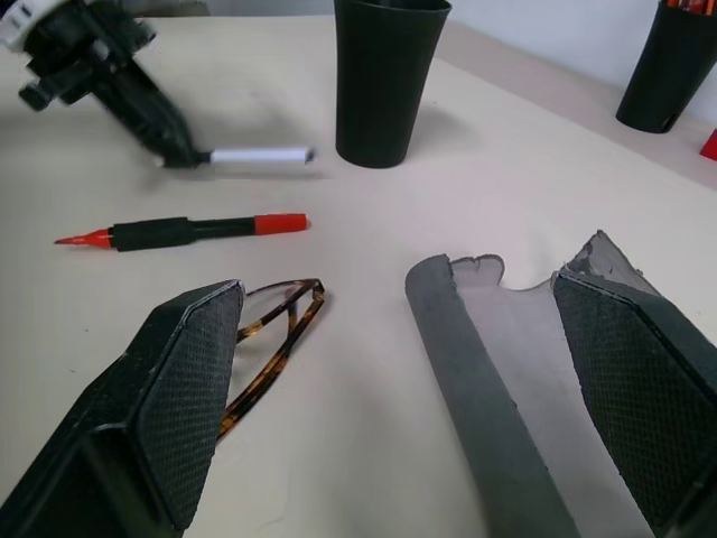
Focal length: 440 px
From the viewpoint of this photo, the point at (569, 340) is 9.4 cm away.
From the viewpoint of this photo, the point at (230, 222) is 26.7 cm away.
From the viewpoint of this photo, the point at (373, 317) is 23.1 cm away.
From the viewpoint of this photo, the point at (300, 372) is 20.0 cm away.
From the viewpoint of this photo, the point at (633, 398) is 7.2 cm away.
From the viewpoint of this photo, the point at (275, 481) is 16.2 cm away.
